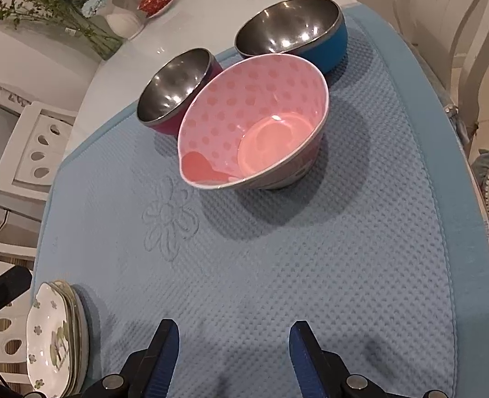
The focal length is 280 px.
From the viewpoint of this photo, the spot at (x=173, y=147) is 363 mm away.
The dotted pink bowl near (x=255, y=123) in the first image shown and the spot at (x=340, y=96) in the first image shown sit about 91 mm from each other.
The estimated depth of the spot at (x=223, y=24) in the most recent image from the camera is 477 mm.
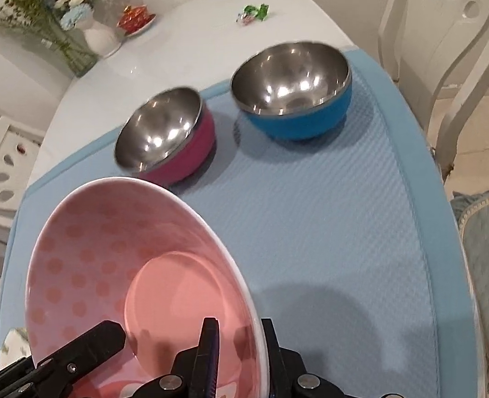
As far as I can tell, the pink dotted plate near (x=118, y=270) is 148 mm from the camera.
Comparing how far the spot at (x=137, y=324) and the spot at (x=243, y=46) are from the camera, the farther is the spot at (x=243, y=46).
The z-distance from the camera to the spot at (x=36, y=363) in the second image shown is 102 mm.
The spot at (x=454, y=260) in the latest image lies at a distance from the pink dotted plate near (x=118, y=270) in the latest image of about 242 mm.
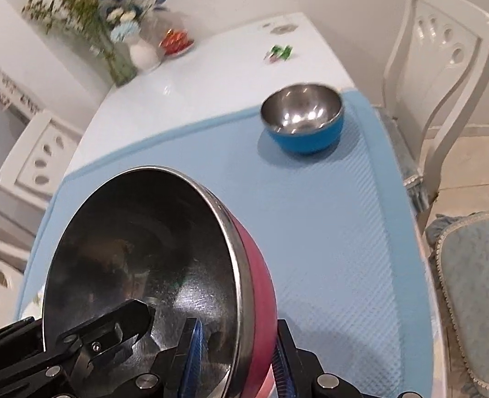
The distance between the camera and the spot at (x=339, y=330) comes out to 249 mm.
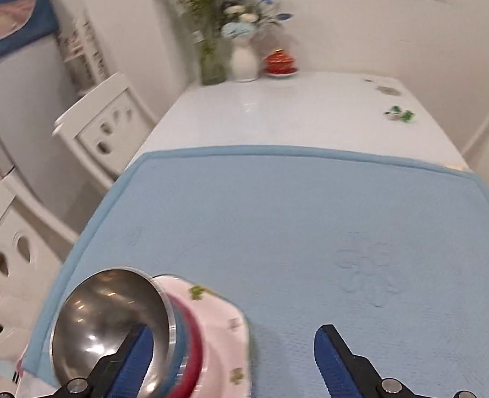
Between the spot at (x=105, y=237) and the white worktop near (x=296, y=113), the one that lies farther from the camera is the white worktop near (x=296, y=113).
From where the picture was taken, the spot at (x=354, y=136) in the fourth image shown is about 584 mm away.
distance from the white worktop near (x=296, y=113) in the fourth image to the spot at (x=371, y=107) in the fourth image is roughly 222 mm
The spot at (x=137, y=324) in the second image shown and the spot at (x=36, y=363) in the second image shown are 67 mm apart.
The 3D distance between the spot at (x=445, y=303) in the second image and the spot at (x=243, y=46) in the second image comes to 465 mm.
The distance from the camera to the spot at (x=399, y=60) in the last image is 862 mm.
